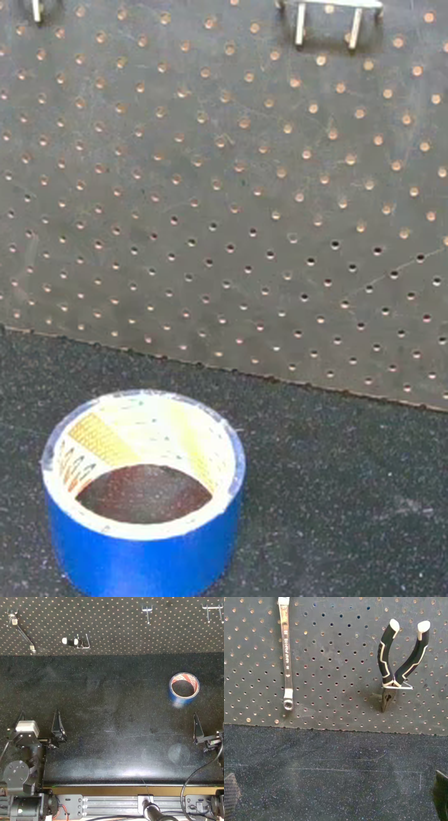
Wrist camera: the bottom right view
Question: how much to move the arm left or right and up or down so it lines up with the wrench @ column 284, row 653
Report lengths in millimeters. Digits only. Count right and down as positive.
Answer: [-87, -12]

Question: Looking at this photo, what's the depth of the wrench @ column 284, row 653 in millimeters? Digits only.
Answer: 315

